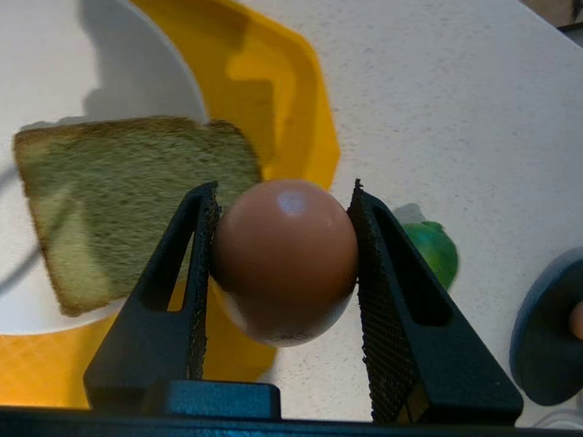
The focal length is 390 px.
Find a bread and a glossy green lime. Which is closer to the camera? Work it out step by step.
Bread: pixel (123, 201), depth ≈ 21.9 cm
Glossy green lime: pixel (433, 249), depth ≈ 30.2 cm
Depths: 21.9 < 30.2
Closer to the camera: bread
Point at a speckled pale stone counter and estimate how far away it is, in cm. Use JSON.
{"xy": [463, 90], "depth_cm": 35.3}
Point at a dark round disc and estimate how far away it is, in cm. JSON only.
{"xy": [548, 346], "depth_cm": 47.5}
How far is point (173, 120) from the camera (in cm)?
22.0
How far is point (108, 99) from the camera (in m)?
0.224
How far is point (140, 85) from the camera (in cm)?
22.8
